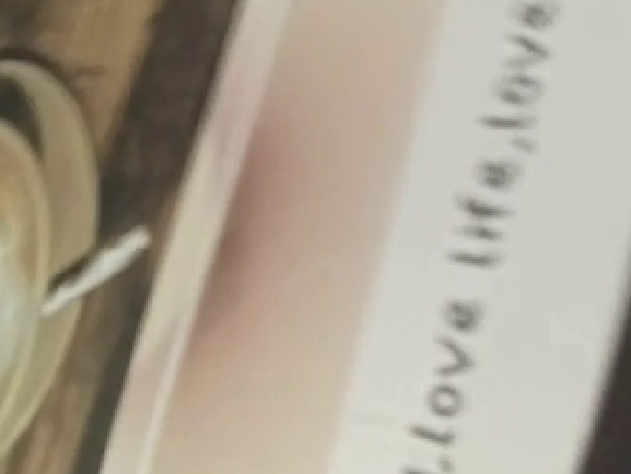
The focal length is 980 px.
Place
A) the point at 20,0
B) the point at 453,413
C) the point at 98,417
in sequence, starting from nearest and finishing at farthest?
1. the point at 453,413
2. the point at 98,417
3. the point at 20,0

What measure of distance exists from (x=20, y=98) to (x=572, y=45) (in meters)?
0.092

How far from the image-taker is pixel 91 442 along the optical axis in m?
0.123

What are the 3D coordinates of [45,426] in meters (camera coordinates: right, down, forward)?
(-0.036, 0.025, 0.129)

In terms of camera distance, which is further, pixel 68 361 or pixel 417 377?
pixel 68 361

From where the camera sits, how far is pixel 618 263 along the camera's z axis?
0.295ft

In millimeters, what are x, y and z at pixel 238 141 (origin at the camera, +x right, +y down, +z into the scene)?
(-10, -12, 121)

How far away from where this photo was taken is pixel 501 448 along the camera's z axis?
89 mm

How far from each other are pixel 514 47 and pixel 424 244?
0.079 ft

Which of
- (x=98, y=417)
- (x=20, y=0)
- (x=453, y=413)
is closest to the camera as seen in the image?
(x=453, y=413)

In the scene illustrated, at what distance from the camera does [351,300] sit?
0.104 metres

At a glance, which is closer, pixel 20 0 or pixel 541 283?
pixel 541 283

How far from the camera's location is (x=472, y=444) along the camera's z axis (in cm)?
9.1

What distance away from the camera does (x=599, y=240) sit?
92 millimetres

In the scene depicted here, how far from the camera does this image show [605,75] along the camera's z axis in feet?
0.317

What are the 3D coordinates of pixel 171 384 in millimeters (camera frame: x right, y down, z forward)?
(-17, 18, 117)

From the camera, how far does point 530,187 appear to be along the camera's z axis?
0.097 meters

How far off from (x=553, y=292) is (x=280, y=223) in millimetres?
35

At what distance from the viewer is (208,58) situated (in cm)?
12.9

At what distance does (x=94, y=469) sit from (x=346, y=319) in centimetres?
4.1

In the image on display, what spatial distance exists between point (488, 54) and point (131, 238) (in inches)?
2.08

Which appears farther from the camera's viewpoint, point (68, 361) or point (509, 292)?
point (68, 361)
